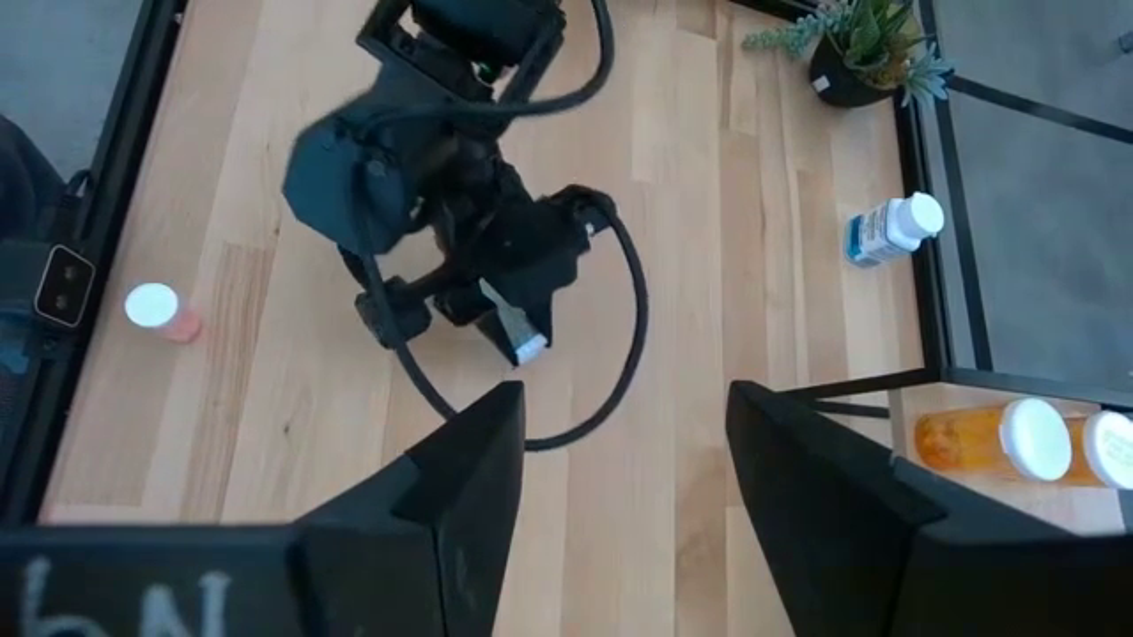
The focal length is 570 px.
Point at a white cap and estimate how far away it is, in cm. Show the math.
Location: (1032, 425)
Edge pixels: (1036, 399), (1036, 478)
Span in pixels = 478 - 399 = 79 px
Physical span: about 4.5 cm
Depth = focal length * physical span / span in pixels = 570 * 4.5 / 79 = 32.5 cm
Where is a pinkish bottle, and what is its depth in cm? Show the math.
Location: (160, 312)
Edge pixels: (155, 331), (173, 291)
Span in pixels = sqrt((173 - 155)^2 + (331 - 291)^2) = 44 px
Physical span: about 2.5 cm
Depth = focal length * physical span / span in pixels = 570 * 2.5 / 44 = 32.4 cm
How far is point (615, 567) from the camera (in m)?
0.44
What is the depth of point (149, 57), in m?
0.42
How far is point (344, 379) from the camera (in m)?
0.41
